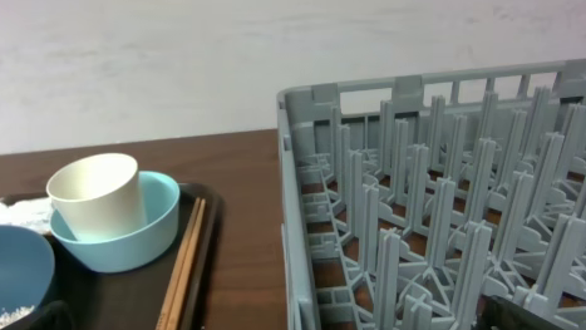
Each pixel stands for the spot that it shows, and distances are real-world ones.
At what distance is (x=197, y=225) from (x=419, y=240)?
20.8 cm

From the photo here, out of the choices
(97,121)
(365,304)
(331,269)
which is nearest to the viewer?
(365,304)

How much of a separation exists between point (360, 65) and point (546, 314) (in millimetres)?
407

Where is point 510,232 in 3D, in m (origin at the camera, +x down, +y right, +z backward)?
(0.051, 0.161, -0.308)

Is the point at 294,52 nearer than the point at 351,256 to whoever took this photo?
No

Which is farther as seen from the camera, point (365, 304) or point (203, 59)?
point (203, 59)

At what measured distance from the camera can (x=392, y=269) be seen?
248 mm

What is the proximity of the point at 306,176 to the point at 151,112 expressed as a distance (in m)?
0.28

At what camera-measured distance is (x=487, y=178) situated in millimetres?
346

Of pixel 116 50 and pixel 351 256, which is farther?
pixel 116 50

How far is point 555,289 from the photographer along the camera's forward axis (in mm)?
261

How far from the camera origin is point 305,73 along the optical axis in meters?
0.59

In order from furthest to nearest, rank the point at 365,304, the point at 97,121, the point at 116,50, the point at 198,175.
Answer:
the point at 97,121, the point at 116,50, the point at 198,175, the point at 365,304

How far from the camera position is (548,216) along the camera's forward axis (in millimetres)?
366

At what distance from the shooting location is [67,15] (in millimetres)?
535

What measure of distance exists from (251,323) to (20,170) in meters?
0.46

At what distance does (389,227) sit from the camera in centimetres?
38.5

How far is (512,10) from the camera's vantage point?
22.38 inches

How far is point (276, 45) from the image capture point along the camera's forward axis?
57.1 cm

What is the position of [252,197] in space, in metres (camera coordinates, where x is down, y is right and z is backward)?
(0.037, -0.046, -0.456)

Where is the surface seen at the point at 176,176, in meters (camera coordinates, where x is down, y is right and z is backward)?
(0.015, -0.149, -0.511)

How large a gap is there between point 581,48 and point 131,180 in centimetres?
62.2

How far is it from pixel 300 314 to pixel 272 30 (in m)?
0.46
